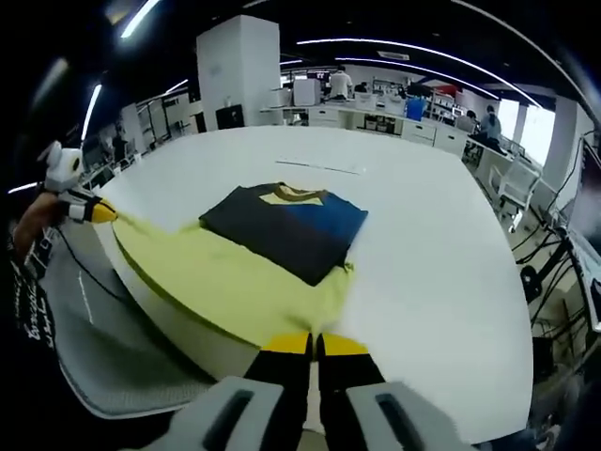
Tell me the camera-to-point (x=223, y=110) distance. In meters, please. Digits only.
2.14
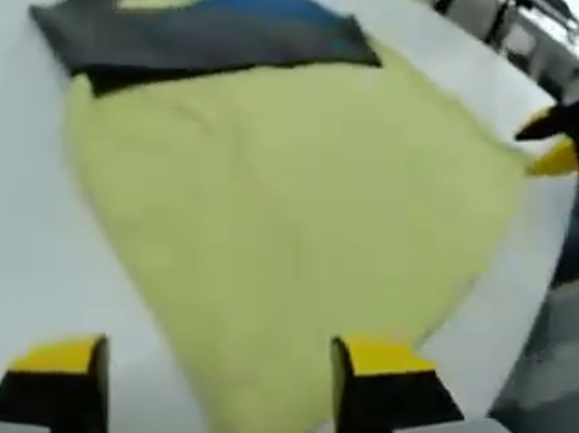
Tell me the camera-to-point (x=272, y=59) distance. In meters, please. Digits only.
0.29
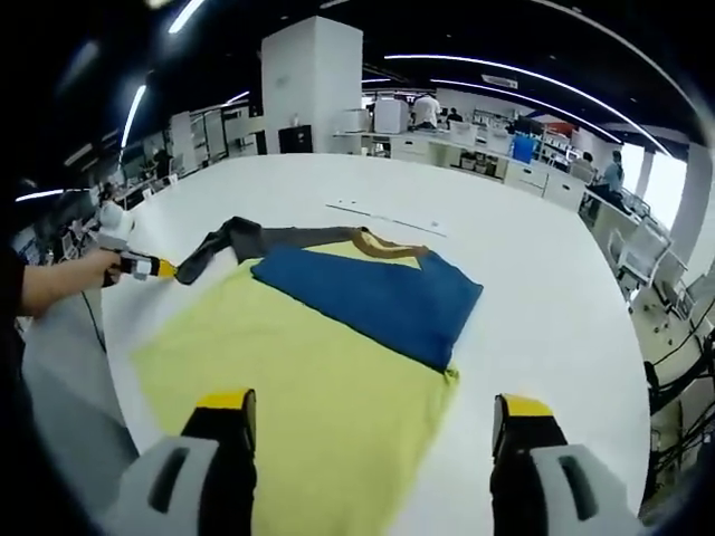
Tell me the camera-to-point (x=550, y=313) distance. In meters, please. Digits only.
0.27
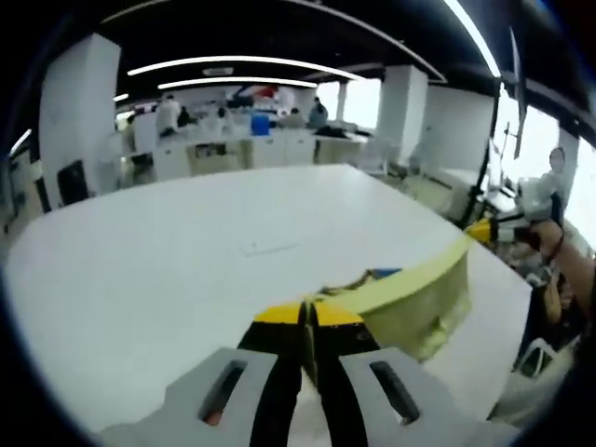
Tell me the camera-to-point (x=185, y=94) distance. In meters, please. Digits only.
4.52
